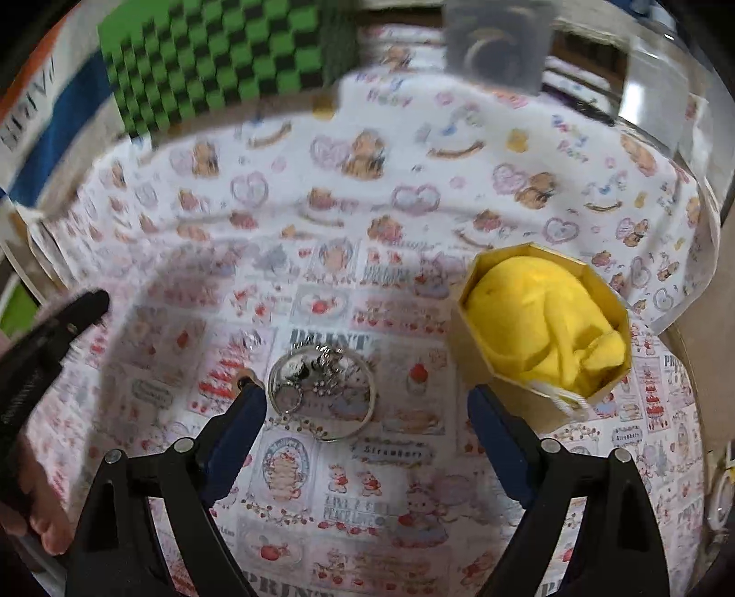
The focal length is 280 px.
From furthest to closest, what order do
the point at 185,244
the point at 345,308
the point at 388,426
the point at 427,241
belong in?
the point at 185,244, the point at 427,241, the point at 345,308, the point at 388,426

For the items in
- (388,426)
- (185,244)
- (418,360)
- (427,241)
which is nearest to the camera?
(388,426)

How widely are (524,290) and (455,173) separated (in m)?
0.096

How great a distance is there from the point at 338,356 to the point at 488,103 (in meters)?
0.192

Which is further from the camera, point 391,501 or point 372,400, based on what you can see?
point 372,400

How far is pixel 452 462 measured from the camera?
134mm

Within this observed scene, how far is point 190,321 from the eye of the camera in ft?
0.636

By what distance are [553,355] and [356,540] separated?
0.154 m

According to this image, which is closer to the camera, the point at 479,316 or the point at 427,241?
the point at 479,316

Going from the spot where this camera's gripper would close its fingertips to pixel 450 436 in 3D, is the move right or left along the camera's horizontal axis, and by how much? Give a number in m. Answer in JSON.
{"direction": "right", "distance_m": 0.046}

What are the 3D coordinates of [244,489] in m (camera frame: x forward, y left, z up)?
(0.125, 0.070, -0.102)

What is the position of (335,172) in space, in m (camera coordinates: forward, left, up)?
(0.187, 0.024, 0.099)

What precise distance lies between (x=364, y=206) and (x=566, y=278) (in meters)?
0.163

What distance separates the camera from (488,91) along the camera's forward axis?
12.6 centimetres

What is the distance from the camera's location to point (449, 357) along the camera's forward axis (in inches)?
6.92

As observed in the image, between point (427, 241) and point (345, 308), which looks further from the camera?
point (427, 241)

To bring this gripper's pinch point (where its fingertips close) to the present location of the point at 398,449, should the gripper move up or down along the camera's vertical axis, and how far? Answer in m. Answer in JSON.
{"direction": "down", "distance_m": 0.041}

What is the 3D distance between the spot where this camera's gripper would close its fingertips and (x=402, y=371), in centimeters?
4.5

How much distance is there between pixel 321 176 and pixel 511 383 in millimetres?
182

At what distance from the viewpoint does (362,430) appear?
14.8 centimetres

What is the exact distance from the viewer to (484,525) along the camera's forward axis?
10.8 cm

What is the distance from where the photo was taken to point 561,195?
168 mm

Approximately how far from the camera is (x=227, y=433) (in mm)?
75

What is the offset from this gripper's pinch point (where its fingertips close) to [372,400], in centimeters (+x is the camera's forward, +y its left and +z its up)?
(2.8, -0.2, -1.6)

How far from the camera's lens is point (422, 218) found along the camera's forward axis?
214 millimetres

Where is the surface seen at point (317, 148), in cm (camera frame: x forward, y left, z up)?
(17.2, 3.5, 11.3)

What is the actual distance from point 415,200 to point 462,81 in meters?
0.098
